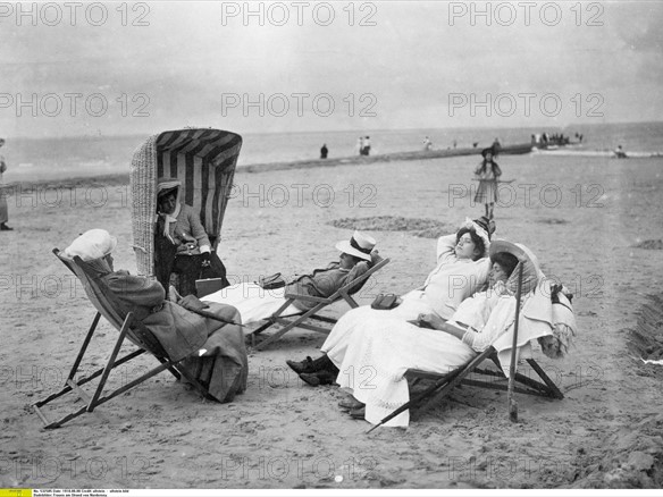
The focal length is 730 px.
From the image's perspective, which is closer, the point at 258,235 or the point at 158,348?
the point at 158,348

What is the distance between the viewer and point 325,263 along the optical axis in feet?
31.2

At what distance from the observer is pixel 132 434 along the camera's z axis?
4478 mm

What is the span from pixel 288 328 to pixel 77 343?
6.31 feet

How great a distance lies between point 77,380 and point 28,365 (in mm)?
748

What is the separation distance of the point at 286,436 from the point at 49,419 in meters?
1.60

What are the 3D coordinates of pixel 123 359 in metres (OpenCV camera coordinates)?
(-1.47, 0.78, 5.12)

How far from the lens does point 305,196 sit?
57.5ft

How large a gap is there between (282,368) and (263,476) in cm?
198

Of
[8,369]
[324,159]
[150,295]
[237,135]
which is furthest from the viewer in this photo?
[324,159]

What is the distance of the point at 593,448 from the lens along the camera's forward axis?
4216mm

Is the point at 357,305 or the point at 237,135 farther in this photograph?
the point at 237,135

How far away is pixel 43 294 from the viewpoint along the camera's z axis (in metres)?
8.12

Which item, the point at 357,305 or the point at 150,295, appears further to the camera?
the point at 357,305

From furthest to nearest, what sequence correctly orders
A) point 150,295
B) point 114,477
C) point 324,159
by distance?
point 324,159 > point 150,295 > point 114,477

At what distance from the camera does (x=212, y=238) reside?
7518mm

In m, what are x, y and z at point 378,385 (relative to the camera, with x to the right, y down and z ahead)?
(0.30, 0.87, 4.63)

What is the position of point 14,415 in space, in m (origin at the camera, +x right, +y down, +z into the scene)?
(-2.10, 1.11, 4.80)

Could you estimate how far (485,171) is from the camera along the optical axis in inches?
534

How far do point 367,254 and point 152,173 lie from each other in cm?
209

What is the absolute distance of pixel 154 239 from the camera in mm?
6753

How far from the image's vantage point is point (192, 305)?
5162 millimetres

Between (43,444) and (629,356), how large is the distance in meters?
4.52
